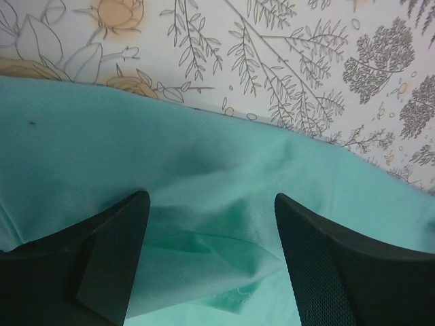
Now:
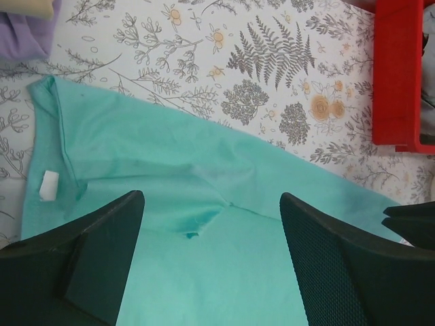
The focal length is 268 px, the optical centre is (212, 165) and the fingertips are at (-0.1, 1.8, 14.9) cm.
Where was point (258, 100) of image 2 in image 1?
[398, 62]
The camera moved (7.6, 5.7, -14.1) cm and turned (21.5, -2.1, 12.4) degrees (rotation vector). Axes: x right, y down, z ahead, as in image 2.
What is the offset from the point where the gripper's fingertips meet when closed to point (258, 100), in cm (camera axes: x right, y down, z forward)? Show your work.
In image 1: (398, 62)
Lens distortion: small
With the camera's turn undone = (398, 62) rotated by (-21.5, 2.1, -12.4) degrees = (380, 130)
Shift in x = 380 - 258 = 122 px
Pixels from centre = 380 - 212 = 168 px
Depth = (focal length · move right - pixels from centre · move ahead) / shift = (268 · 7.6 - 168 · (-14.1)) / 122 = (2036.8 - (-2368.8)) / 122 = 4405.6 / 122 = 36.1 cm
Right of the camera = (x - centre x) · depth / focal length = (258 - 212) · 36.1 / 268 = 6.2 cm
Down from the camera = (y - centre y) · depth / focal length = (100 - 165) · 36.1 / 268 = -8.8 cm
From the fingertips = (right, down, depth) - fingertips = (6.2, -8.8, 36.1) - (-0.1, 1.8, 14.9) = (6.3, -10.6, 21.2) cm
If I closed now, would that point be between the fingertips? no
